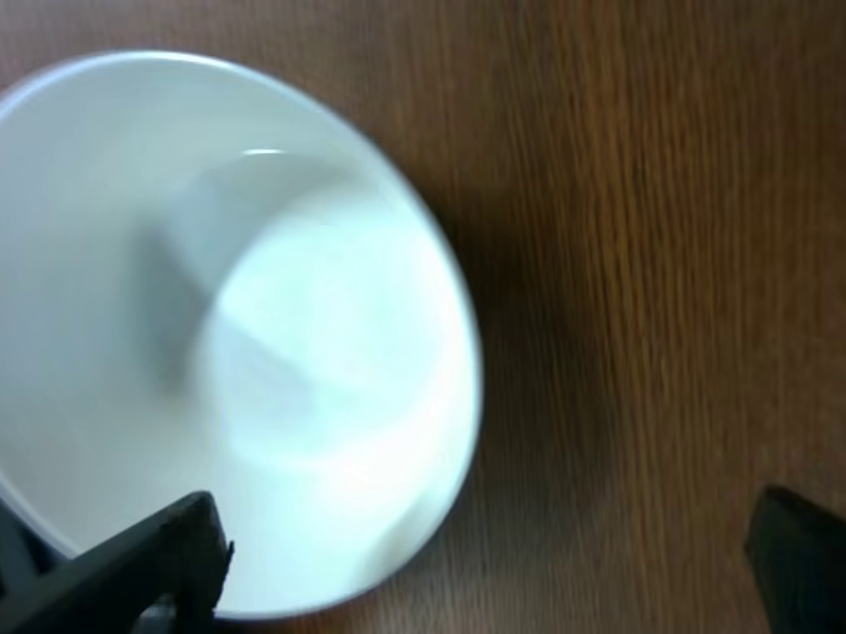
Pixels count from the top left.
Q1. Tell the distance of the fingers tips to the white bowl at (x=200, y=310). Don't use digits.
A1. eleven centimetres

